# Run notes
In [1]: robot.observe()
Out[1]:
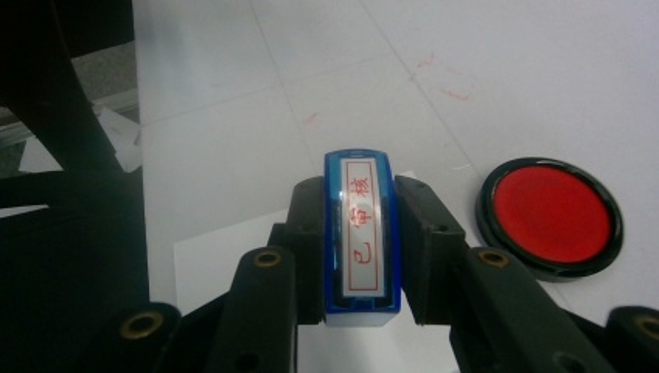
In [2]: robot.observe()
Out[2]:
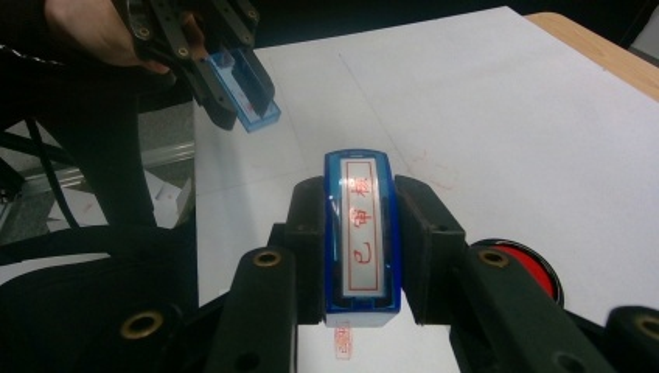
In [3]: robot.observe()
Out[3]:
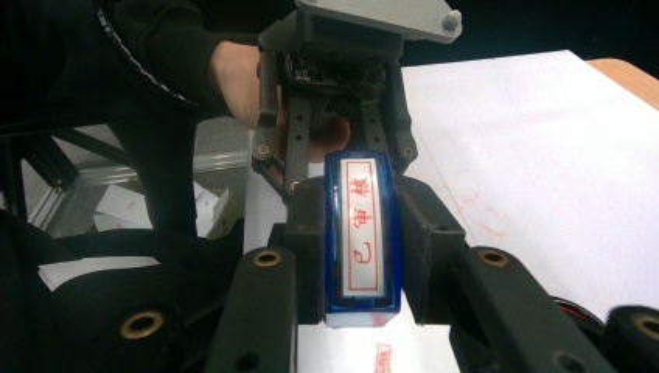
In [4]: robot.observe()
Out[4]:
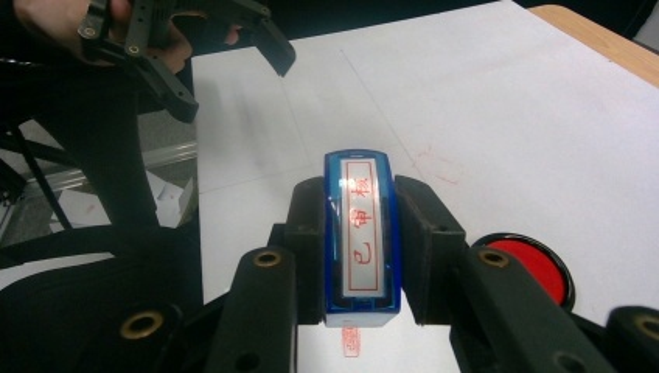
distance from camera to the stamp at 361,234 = 3.4 inches
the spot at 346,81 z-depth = 16.2 inches
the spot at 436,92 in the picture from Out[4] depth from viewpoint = 15.3 inches
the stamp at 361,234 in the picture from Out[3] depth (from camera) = 3.4 inches
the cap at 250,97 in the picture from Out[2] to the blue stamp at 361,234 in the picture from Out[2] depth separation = 4.9 inches
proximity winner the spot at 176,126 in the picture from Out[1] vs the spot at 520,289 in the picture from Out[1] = The spot at 520,289 in the picture from Out[1]
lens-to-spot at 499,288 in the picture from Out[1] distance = 2.4 inches
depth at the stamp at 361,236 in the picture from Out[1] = 3.4 inches
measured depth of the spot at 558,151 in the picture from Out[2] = 12.9 inches
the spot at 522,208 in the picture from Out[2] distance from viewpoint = 11.3 inches
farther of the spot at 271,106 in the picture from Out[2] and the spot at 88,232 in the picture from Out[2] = The spot at 88,232 in the picture from Out[2]
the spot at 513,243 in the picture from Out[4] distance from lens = 9.6 inches
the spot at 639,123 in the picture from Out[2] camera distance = 13.7 inches
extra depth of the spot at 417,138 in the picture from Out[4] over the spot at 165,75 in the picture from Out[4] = 5.4 inches
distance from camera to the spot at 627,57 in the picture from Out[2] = 18.0 inches
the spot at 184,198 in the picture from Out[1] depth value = 8.3 inches
